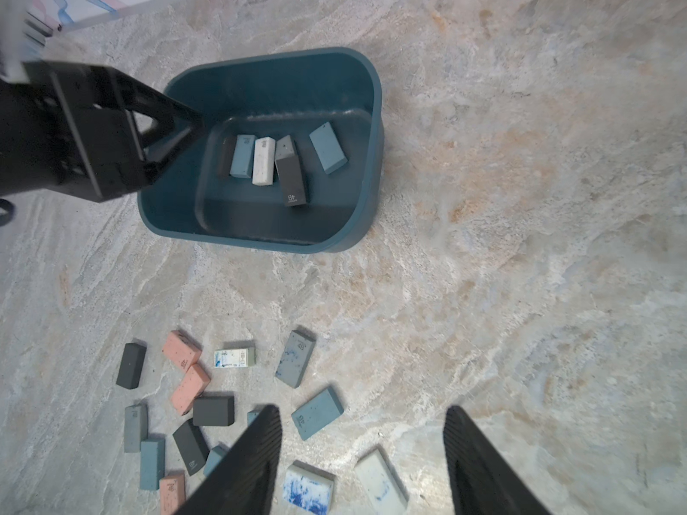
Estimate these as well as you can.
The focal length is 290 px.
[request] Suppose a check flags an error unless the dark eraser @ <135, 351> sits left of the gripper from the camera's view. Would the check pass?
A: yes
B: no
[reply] A
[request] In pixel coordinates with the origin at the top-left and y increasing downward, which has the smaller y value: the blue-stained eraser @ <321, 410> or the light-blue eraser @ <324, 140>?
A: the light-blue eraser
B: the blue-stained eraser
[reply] A
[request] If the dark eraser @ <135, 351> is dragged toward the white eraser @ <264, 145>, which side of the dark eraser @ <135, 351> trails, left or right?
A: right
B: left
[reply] B
